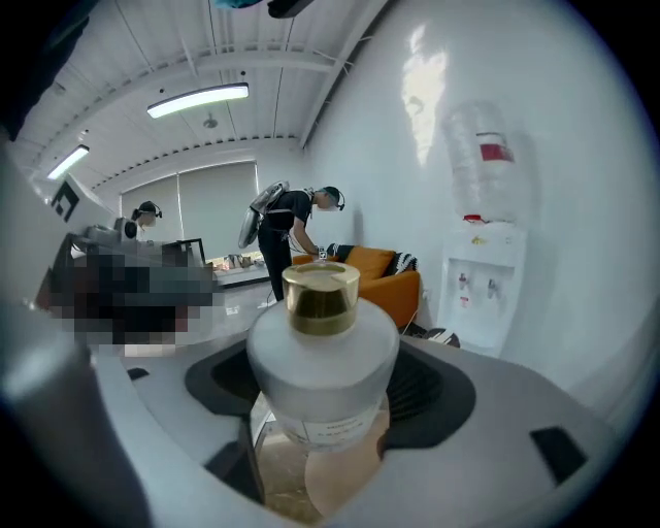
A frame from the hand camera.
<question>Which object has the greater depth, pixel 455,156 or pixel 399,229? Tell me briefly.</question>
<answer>Looking at pixel 455,156 and pixel 399,229, the one further back is pixel 399,229.</answer>
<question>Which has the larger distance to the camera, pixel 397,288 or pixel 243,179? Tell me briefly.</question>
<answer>When pixel 397,288 and pixel 243,179 are compared by camera distance, the farther is pixel 243,179.</answer>
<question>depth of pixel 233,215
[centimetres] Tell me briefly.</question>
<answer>Pixel 233,215 appears at a camera distance of 274.7 centimetres.</answer>
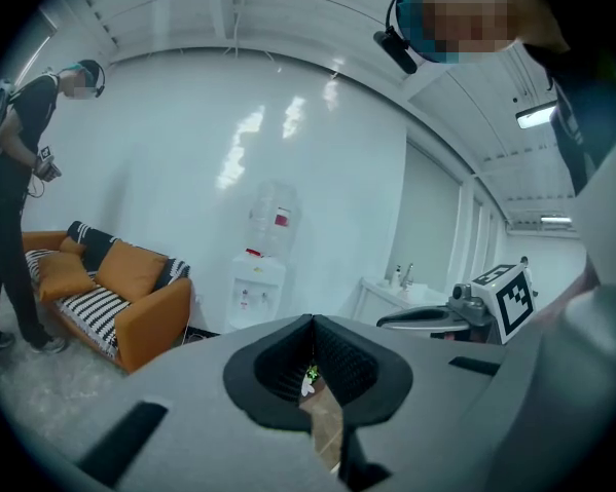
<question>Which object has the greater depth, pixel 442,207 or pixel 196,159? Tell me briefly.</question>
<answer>Looking at pixel 442,207 and pixel 196,159, the one further back is pixel 442,207.</answer>
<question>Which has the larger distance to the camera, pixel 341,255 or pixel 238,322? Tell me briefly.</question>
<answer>When pixel 341,255 and pixel 238,322 are compared by camera distance, the farther is pixel 341,255.</answer>
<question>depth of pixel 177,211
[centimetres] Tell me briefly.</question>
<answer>Pixel 177,211 appears at a camera distance of 95.0 centimetres.</answer>
